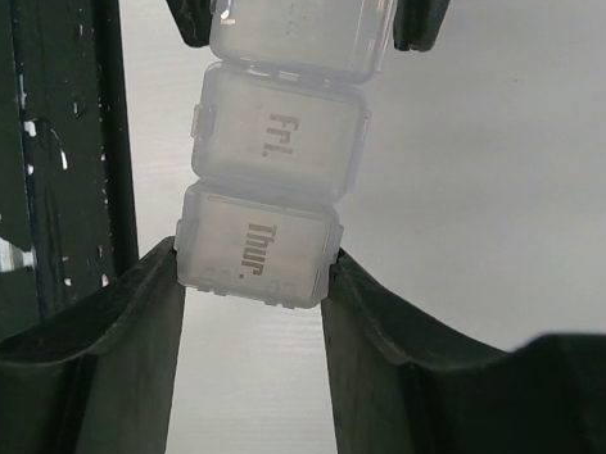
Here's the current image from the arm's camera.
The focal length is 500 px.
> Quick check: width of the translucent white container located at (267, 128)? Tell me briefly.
Looks like 0.027 metres.
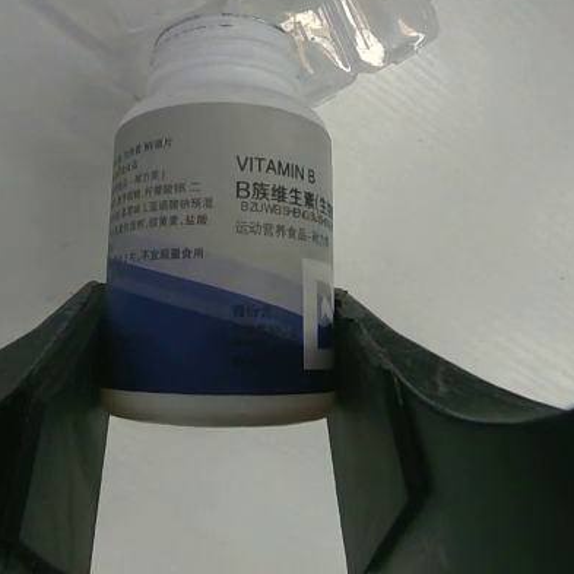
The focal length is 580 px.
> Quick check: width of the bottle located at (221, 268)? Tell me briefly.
Looks like 0.045 metres.
